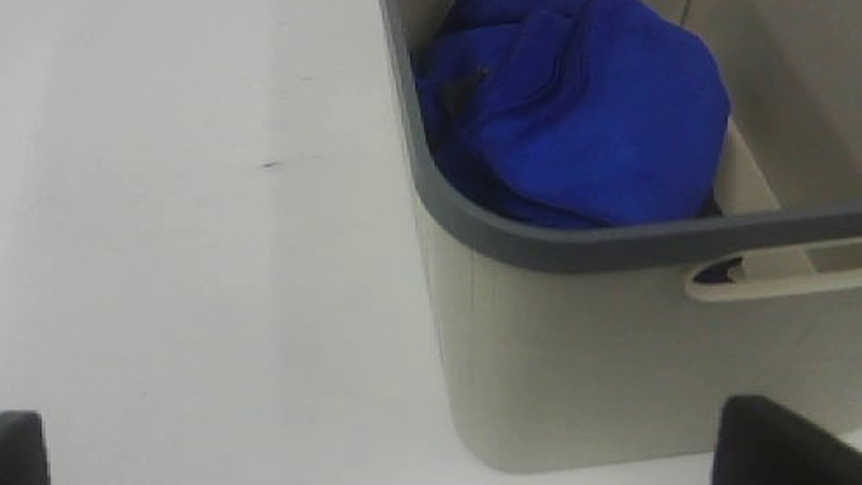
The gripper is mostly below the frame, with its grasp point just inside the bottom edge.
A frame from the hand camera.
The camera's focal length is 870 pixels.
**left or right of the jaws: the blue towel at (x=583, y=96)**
right

